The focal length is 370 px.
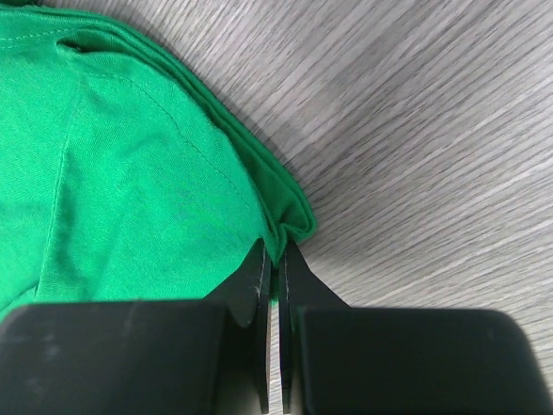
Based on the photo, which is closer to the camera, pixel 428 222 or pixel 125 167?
pixel 428 222

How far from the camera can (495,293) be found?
123 mm

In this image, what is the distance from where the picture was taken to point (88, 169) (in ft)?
0.59

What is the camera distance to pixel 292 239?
0.475ft

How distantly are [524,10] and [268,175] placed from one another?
0.09 metres

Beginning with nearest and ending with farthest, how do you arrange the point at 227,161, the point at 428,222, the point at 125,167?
1. the point at 428,222
2. the point at 227,161
3. the point at 125,167

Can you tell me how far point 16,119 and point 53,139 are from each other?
0.02m

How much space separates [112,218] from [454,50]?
6.56 inches

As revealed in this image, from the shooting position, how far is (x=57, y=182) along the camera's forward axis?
191 millimetres

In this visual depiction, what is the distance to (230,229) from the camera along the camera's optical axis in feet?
0.52

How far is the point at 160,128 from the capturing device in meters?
0.15

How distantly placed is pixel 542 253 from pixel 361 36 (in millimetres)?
87

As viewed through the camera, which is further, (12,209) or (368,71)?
(12,209)

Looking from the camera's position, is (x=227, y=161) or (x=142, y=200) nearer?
(x=227, y=161)

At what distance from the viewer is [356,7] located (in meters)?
0.11

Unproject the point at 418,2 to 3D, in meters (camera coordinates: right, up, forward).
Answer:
(0.039, 0.056, 0.099)

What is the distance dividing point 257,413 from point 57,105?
16.3 centimetres

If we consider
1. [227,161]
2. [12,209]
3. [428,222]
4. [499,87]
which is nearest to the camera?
[499,87]

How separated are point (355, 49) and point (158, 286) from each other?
0.15m

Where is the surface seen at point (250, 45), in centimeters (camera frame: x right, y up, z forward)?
(-0.9, 5.5, 12.5)

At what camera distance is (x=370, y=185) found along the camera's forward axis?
127 mm

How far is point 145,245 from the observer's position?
18.6 cm

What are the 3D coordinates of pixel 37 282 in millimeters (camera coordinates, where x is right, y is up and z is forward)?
(-156, -49, 241)
